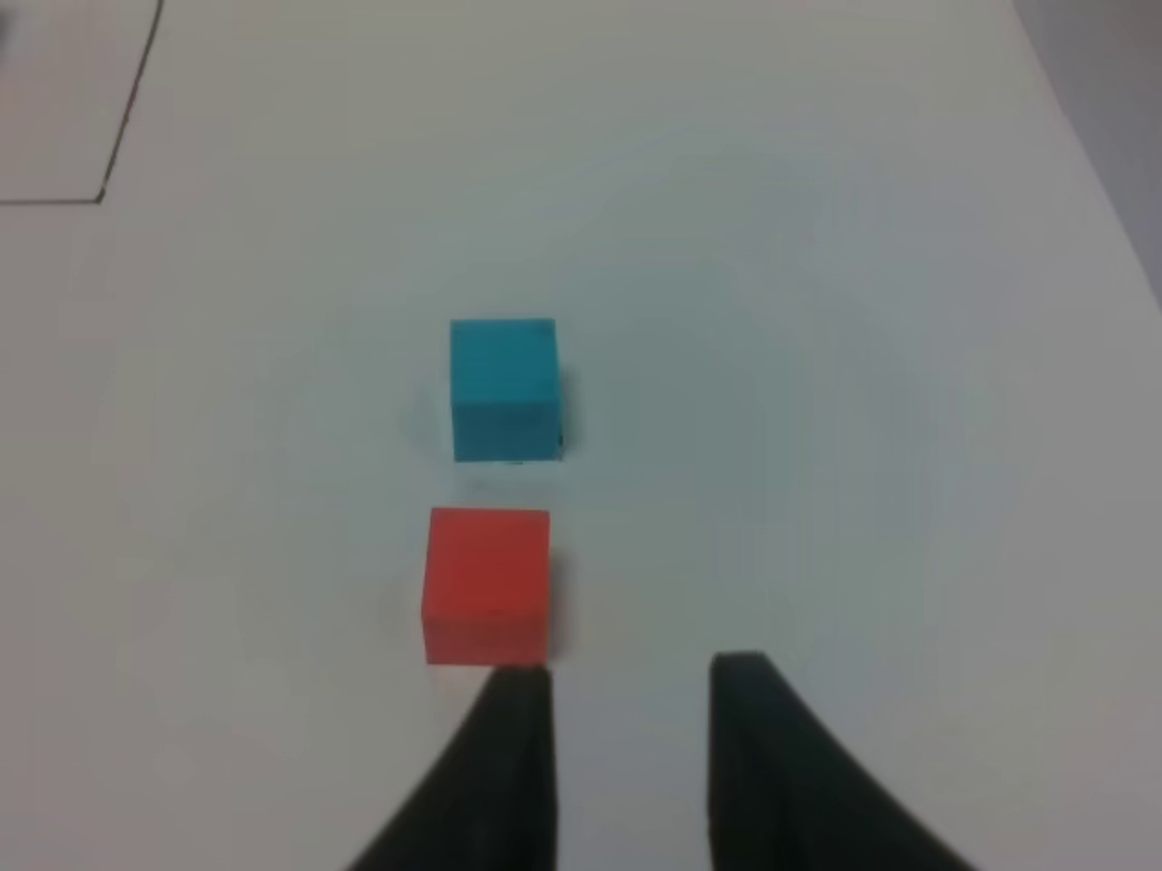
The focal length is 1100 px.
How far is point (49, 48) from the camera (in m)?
0.561
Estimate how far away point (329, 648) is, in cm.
37.6
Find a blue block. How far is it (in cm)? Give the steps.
Pixel: (505, 372)
Endpoints: (504, 319), (507, 459)
Apparent size = √((507 − 504)² + (459 − 319)²) = 140 px
Real size ≈ 5.4 cm
Depth = focal length × real size / apparent size = 1100 × 5.4 / 140 = 42.4 cm
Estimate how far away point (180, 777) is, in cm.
9.3
